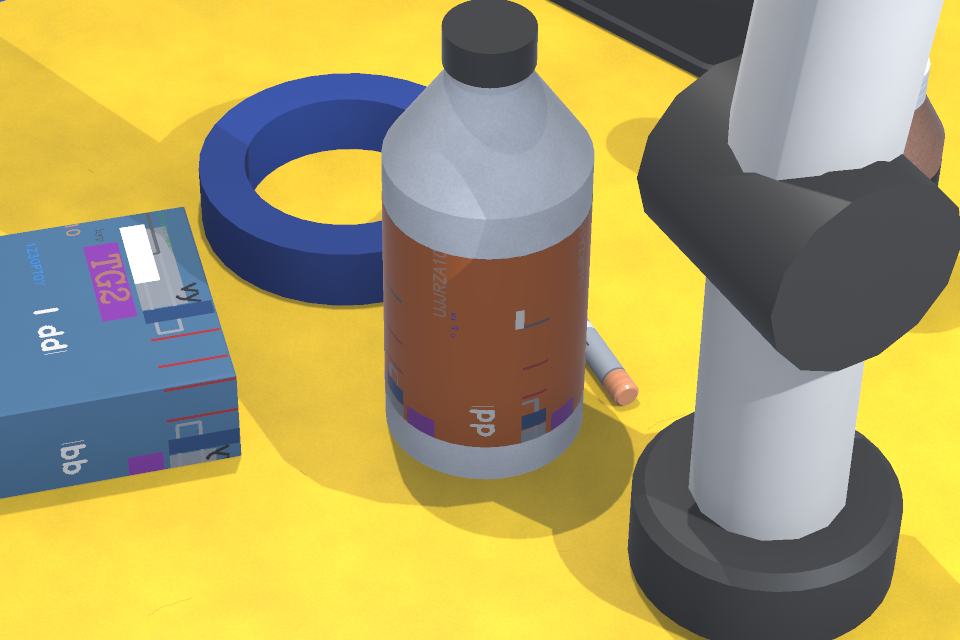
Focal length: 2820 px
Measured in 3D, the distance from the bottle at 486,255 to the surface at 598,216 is 178 millimetres.
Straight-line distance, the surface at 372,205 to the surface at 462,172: 190 millimetres.
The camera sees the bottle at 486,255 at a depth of 892 millimetres.
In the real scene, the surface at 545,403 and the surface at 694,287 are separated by 114 millimetres, point to point.
